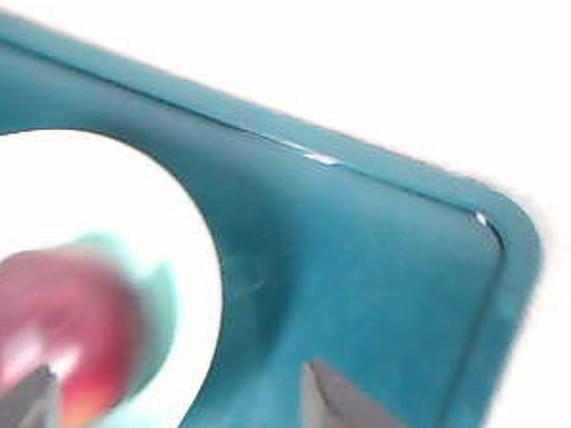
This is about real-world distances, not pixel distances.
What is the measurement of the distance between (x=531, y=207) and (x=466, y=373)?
64 millimetres

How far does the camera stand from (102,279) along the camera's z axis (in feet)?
0.918

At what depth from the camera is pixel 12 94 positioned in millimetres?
339

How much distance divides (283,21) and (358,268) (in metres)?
0.101

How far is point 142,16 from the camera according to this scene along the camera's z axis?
343mm

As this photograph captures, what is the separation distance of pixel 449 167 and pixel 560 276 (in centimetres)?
5.3

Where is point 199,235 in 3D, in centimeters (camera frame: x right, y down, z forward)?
(-2.7, 0.7, 26.7)

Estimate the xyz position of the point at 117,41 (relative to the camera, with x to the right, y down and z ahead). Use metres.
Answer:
(-0.068, -0.070, 0.342)

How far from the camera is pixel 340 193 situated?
1.062ft

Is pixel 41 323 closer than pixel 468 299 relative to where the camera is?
Yes

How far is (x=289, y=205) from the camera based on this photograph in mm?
324

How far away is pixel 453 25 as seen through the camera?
1.100ft

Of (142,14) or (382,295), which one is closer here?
(382,295)

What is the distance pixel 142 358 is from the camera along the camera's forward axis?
0.294 metres

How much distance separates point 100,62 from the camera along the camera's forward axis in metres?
0.337

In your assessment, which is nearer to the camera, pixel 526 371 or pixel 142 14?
pixel 526 371

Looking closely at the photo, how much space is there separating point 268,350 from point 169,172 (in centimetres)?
7.7

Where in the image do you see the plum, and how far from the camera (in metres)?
(63,325), 0.267 metres
